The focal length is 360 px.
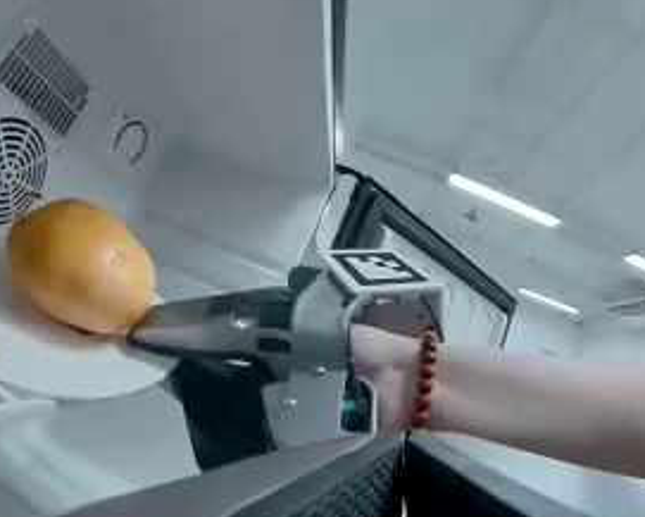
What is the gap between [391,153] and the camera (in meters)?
4.36

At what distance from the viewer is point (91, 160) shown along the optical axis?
0.33 m

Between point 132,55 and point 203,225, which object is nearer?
point 132,55

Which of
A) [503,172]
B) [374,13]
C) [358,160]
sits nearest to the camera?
[374,13]

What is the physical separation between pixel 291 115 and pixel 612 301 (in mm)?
6885

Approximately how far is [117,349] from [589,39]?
3.17 meters

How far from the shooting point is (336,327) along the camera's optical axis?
0.18 metres

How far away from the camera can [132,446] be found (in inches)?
14.06

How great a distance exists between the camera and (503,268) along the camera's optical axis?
18.058 feet

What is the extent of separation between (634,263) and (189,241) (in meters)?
5.50

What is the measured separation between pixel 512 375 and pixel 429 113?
379.1 cm

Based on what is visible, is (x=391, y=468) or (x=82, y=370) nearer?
(x=391, y=468)

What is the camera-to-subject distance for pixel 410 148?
4191 mm

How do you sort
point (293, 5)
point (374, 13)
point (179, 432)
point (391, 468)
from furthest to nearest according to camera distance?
1. point (374, 13)
2. point (179, 432)
3. point (293, 5)
4. point (391, 468)

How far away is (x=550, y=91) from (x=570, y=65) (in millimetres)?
327

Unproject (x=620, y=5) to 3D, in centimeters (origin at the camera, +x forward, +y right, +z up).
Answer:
(158.4, 192.9, 175.2)

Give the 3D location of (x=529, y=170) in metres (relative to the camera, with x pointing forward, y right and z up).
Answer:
(3.524, 2.301, 1.008)

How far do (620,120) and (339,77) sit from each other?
3.50 metres

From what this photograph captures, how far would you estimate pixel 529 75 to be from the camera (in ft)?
8.21

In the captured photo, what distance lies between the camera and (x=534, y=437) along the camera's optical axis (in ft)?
0.54

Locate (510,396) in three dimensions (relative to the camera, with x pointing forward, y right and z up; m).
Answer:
(0.177, 0.103, -0.080)

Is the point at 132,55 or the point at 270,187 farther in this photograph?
the point at 270,187

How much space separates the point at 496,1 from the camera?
2076 millimetres
